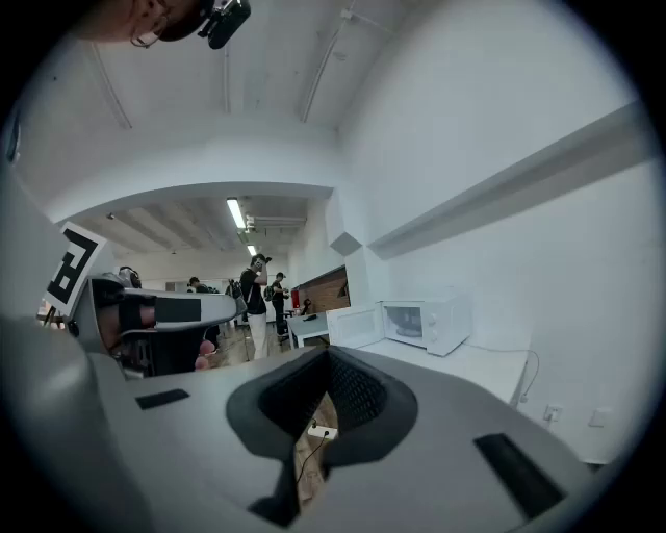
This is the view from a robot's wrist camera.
[INFO] the microwave at 427,321 depth value: 63 centimetres
[INFO] the surface at 205,250 observed depth: 494 centimetres
[INFO] Euclidean distance the surface at 293,301 to the surface at 248,181: 358 centimetres
[INFO] excess range of the surface at 195,210 relative to the surface at 460,333: 232 centimetres
